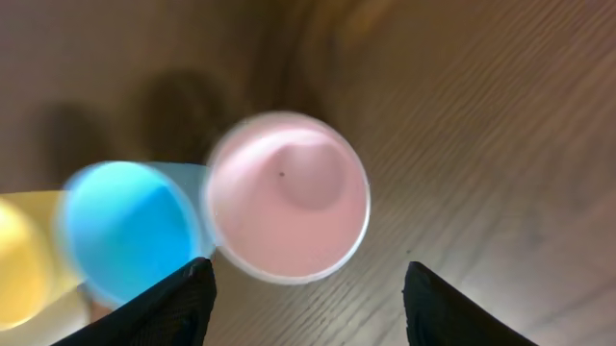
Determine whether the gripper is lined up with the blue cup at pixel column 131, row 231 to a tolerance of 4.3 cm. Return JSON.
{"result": false}
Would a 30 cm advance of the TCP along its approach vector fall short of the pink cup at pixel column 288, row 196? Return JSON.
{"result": false}
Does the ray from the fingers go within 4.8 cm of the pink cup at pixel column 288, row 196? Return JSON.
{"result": true}
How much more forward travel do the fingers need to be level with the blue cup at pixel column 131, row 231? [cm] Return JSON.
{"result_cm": 7.2}
